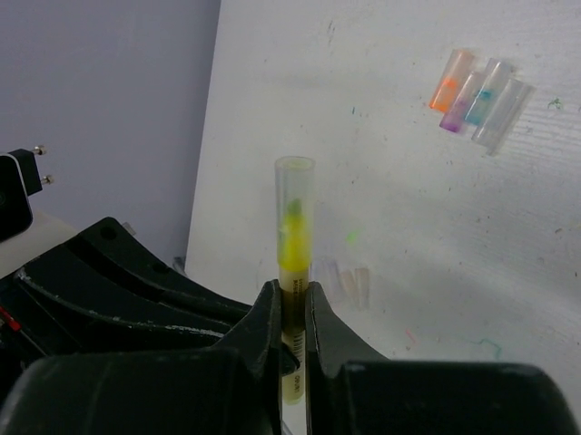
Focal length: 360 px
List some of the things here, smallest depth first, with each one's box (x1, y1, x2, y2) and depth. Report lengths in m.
- translucent plastic marker cap: [472, 79, 533, 155], 0.210 m
- translucent plastic marker cap: [465, 59, 513, 125], 0.216 m
- translucent plastic marker cap: [429, 49, 475, 112], 0.237 m
- translucent plastic marker cap: [439, 72, 485, 132], 0.241 m

